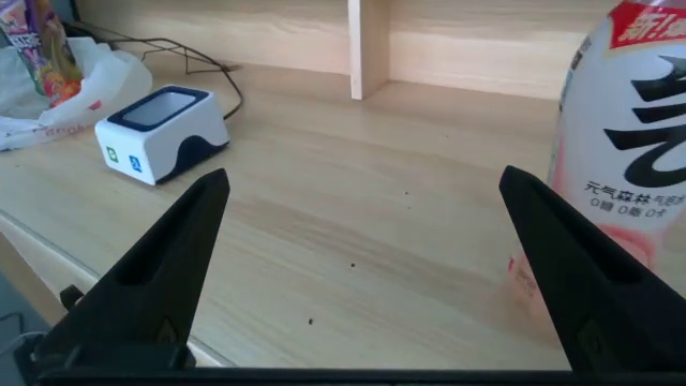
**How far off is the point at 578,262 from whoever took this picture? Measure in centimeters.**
Depth: 8.3 cm.

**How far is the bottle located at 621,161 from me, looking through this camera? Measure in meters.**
Roughly 0.142 m.

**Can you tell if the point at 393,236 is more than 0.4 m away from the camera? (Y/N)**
N

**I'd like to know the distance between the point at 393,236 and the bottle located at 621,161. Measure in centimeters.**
roughly 17.1 cm

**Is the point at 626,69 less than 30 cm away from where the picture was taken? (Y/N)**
Y

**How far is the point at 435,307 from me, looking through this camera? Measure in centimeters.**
Estimated at 23.2 cm.

